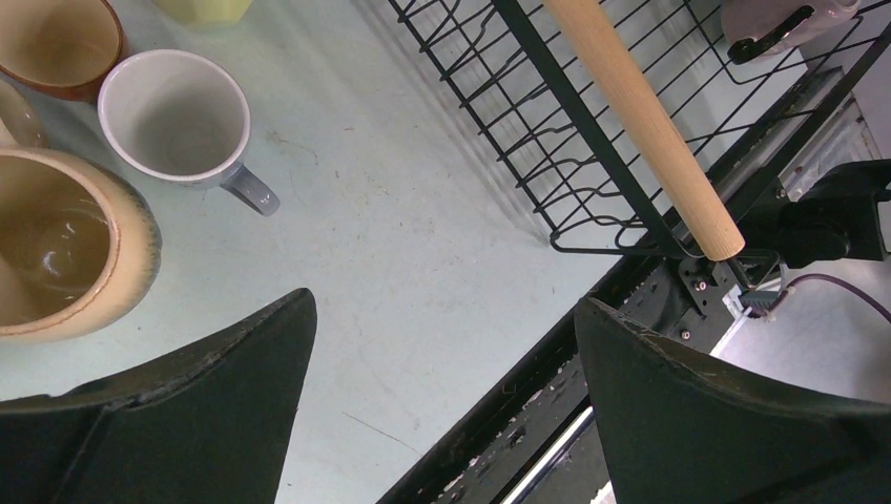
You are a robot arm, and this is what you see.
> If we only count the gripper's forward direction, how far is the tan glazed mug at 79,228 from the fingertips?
approx. 11.0 cm
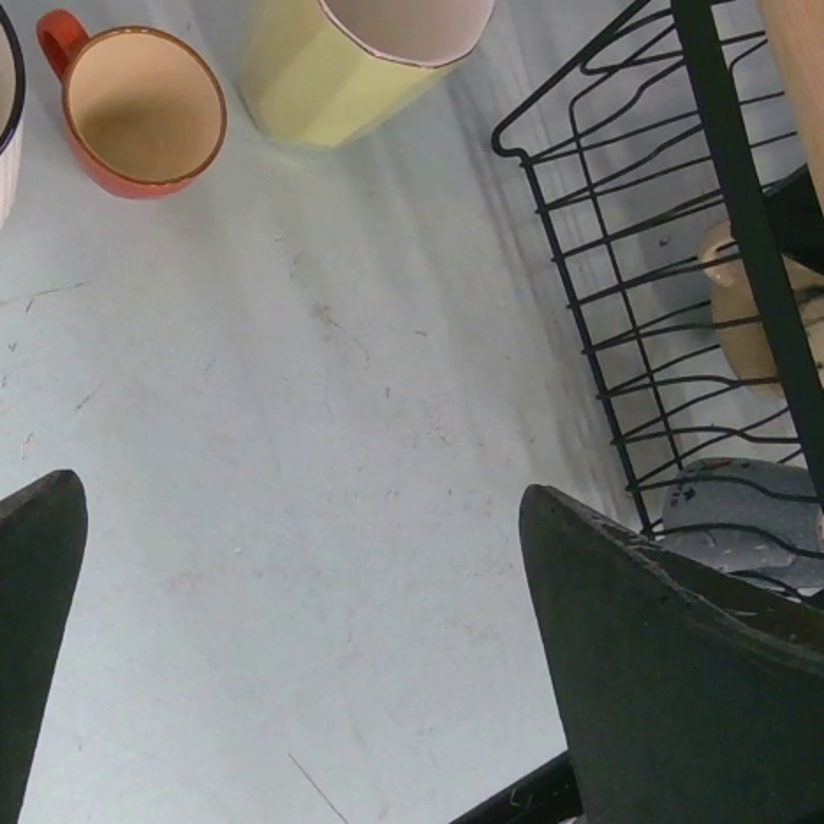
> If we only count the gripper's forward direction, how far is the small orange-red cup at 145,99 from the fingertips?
approx. 23.0 cm
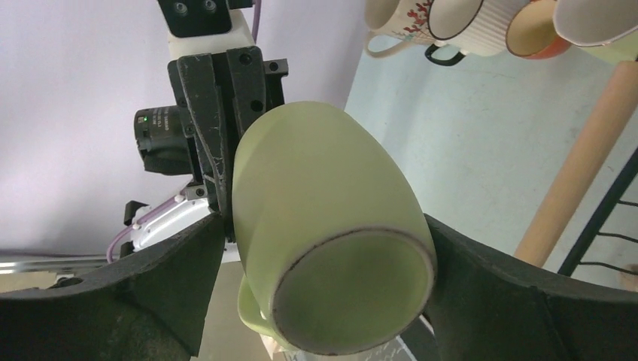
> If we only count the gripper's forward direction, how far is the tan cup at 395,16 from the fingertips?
approx. 39.1 cm
